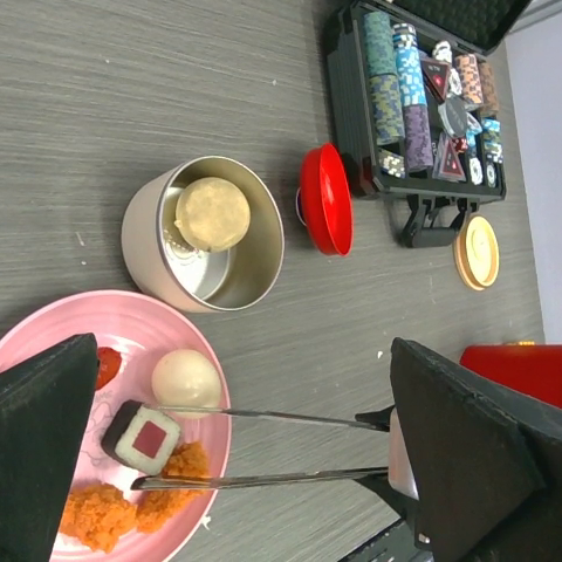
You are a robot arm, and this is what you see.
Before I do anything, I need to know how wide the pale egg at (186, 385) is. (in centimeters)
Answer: 5.0 cm or so.
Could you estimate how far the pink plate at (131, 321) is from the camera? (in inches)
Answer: The camera is 14.5 in from the pink plate at (131, 321).
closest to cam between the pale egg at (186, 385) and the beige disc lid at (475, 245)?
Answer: Closer: the pale egg
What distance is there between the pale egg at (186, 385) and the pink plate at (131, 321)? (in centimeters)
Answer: About 6.2 cm.
